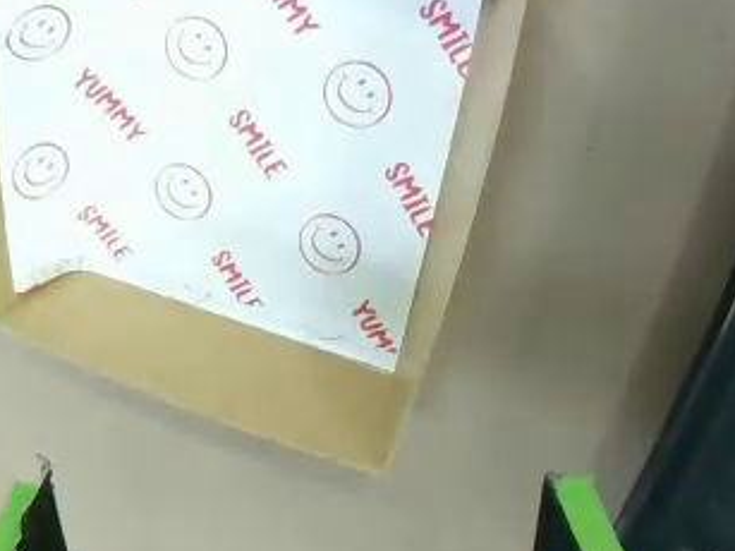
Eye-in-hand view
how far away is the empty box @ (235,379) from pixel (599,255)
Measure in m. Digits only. 0.105
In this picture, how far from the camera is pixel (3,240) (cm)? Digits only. 23.6
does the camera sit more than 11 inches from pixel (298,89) Nope.
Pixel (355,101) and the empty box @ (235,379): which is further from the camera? empty box @ (235,379)
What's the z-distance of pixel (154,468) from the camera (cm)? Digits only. 28.8
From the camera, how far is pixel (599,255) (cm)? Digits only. 21.7
